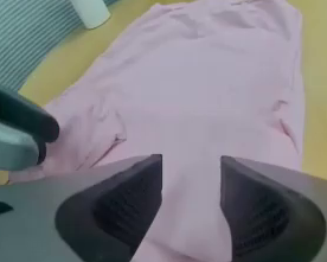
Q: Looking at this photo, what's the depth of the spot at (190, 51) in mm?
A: 273
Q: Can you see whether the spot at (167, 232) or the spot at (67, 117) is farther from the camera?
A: spot at (67, 117)
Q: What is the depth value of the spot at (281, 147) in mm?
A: 152
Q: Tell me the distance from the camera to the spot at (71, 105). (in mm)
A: 303
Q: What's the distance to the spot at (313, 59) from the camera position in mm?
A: 182
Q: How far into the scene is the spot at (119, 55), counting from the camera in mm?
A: 322
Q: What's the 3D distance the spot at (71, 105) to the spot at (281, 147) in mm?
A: 314
